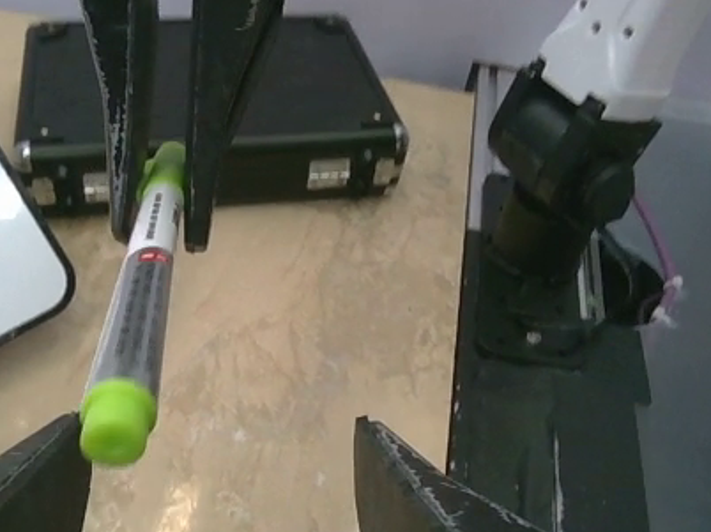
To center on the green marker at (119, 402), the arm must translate left.
